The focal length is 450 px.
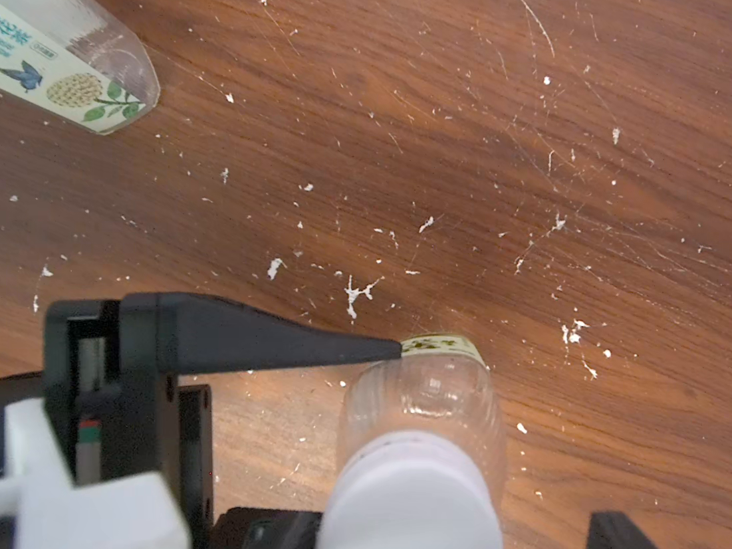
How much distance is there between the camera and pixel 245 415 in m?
0.315

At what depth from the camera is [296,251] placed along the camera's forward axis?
0.317 metres

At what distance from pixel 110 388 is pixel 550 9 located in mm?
330

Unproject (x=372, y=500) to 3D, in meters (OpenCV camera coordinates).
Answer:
(0.002, 0.040, 0.085)

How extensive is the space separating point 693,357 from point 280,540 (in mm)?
298

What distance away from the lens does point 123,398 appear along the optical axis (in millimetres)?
133

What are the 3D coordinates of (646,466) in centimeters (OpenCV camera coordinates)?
(18.5, 11.9, 26.8)

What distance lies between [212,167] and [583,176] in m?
0.257

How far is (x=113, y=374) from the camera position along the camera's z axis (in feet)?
0.451

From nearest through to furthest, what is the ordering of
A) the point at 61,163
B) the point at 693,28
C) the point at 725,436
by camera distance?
the point at 725,436
the point at 693,28
the point at 61,163

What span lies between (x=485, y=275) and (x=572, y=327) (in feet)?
0.219

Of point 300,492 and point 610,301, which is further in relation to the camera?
point 300,492

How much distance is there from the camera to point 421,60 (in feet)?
1.026

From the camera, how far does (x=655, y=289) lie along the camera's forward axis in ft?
0.903

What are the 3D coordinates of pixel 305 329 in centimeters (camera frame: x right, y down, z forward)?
(-1.9, 1.7, 15.3)

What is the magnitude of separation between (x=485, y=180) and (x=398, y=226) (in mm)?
66

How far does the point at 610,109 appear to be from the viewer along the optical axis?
28.9 cm

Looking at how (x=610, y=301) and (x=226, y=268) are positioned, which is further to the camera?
(x=226, y=268)

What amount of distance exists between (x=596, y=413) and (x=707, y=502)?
0.089 metres

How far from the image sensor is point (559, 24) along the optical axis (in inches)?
11.77

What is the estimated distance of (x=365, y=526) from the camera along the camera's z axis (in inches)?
3.34

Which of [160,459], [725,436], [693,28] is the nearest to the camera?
[160,459]
